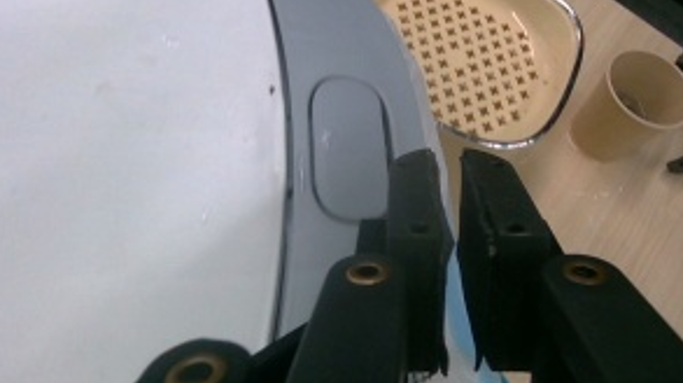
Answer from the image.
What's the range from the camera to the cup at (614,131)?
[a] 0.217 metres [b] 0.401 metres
b
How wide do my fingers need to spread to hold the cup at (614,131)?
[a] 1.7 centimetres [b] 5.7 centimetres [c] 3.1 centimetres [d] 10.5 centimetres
b
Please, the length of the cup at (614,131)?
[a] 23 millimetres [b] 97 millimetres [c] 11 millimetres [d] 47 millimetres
b
